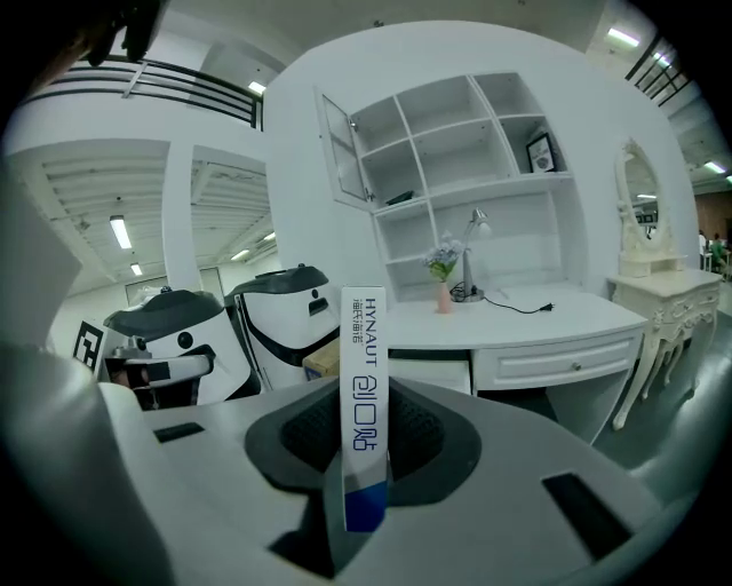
From the camera's viewpoint, the closer of pixel (240,231) and pixel (463,275) is pixel (463,275).
From the camera's viewpoint, the closer of pixel (333,261) and pixel (381,191) is pixel (381,191).
From the camera's viewpoint, the closer of pixel (213,354) and pixel (483,200) is pixel (213,354).
Pixel (356,151) is at a depth of 0.753m.
Pixel (463,275) and pixel (213,354) are 1.111m apart.
From pixel (483,200) to pixel (381,191) it is 0.583m.
Measured in 3D, the distance from pixel (356,151) to pixel (240,231) is 4.422m.
